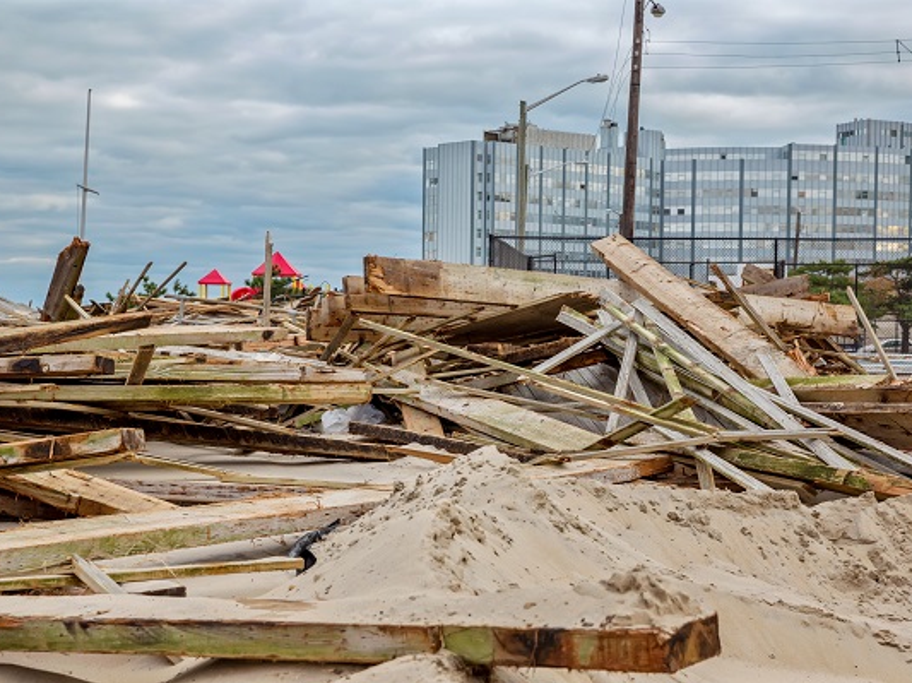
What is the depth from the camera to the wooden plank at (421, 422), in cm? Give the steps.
Edge pixels: (401, 415), (444, 431)
True size parallel to the image plane ≈ 30.9 cm
Size in the image = √((444 - 401)² + (431 - 415)²) = 46 px
Focal length ≈ 1260 px
Distance from the camera = focal length × true size / size in the image = 1260 × 30.9 / 46 = 846.4 cm
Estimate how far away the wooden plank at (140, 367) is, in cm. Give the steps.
Edge pixels: (148, 344), (132, 385)
True size parallel to the image plane ≈ 25.6 cm
Size in the image = √((148 - 132)² + (385 - 344)²) = 44 px
Distance from the camera = focal length × true size / size in the image = 1260 × 25.6 / 44 = 733.1 cm
